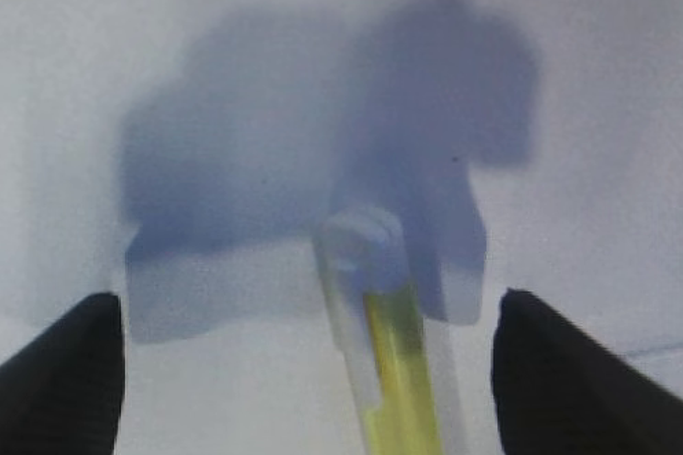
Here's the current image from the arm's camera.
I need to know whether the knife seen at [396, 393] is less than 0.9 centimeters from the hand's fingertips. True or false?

false

